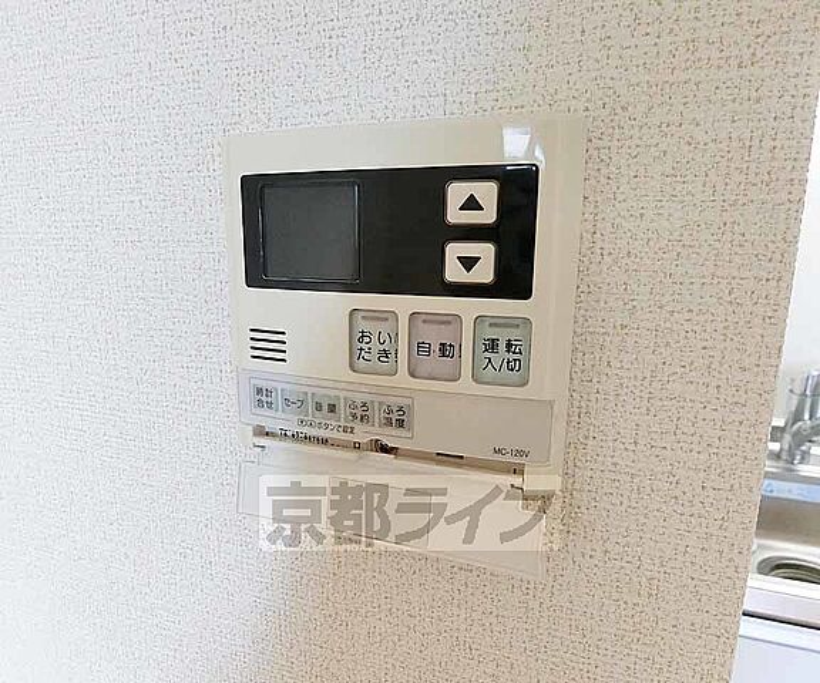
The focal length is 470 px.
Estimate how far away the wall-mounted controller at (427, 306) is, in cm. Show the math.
Edges: (525, 116), (525, 494)
Actual size ≈ 13.8 cm
Apparent size = 494 - 116 = 378 px
Distance from the camera = focal length × actual size / apparent size = 470 × 13.8 / 378 = 17.2 cm
